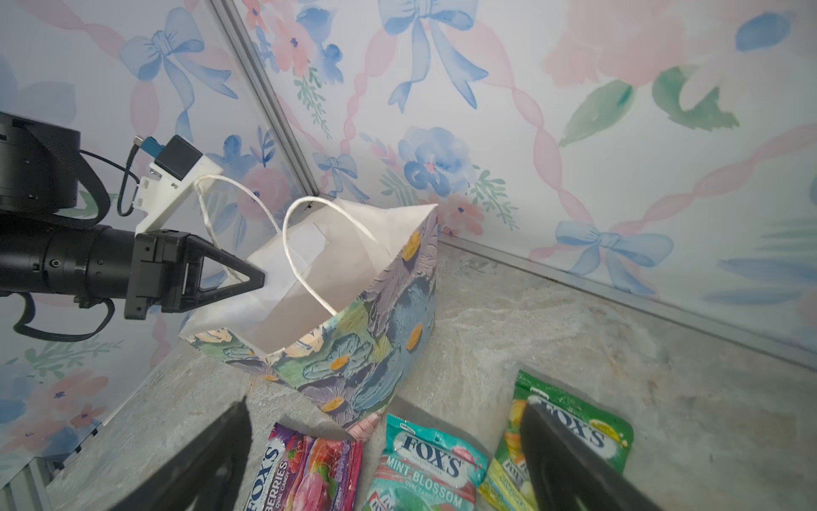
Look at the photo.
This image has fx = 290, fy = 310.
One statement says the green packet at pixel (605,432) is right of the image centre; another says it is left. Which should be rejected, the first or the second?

the second

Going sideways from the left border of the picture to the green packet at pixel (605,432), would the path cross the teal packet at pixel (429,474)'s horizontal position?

yes

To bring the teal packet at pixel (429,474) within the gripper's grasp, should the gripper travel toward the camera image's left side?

no

